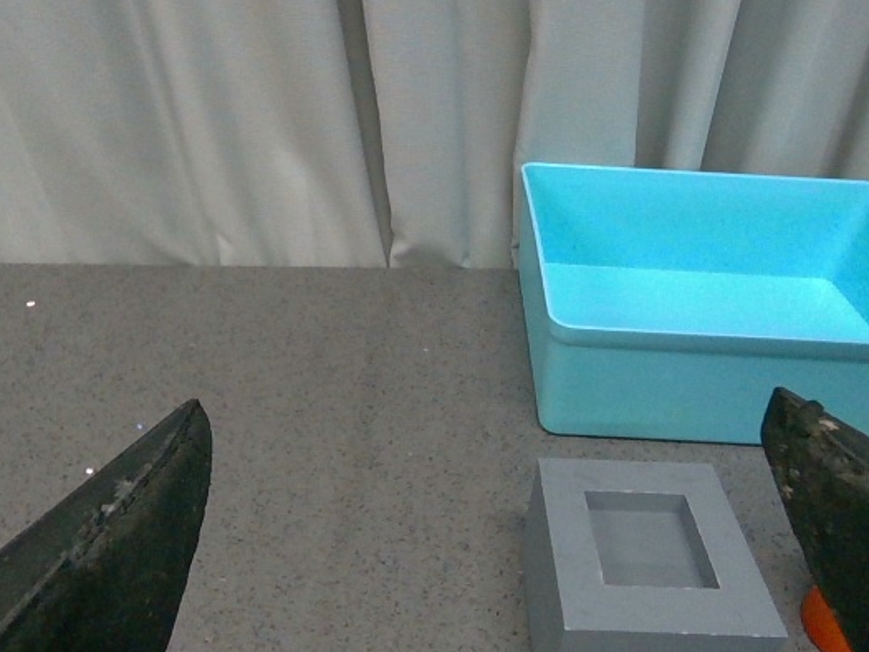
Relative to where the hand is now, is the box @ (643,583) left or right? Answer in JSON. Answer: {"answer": "right"}
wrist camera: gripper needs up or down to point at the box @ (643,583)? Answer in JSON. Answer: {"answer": "down"}
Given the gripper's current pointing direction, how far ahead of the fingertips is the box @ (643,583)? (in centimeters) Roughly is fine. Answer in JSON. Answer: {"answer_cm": 11}
